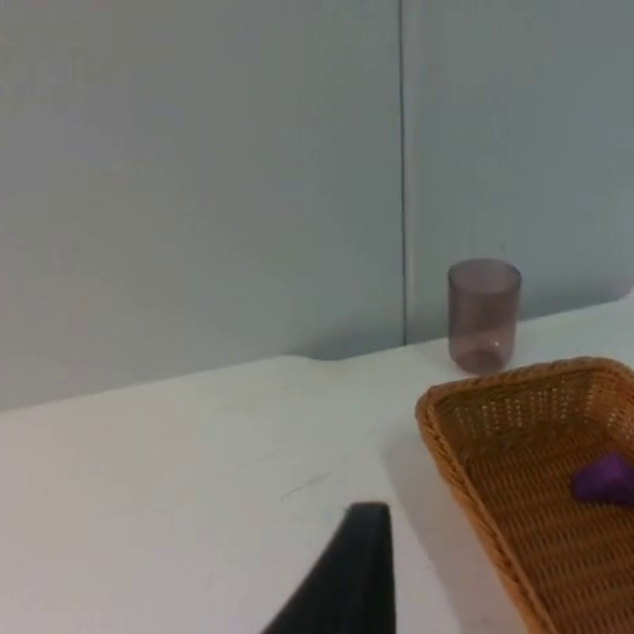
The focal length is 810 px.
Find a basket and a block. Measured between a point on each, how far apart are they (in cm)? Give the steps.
Basket: at (443, 443), depth ≈ 61.0 cm
Block: at (612, 482), depth ≈ 62.0 cm
Gap in the image plane ≈ 13.3 cm
Depth gap = 62.0 - 61.0 = 1.0 cm
Distance = √(gap in the image plane² + depth gap²) = √(13.3² + 1.0²) = 13.3 cm
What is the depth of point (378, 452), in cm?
68.9
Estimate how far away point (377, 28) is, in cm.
70.2
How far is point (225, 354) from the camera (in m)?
0.821
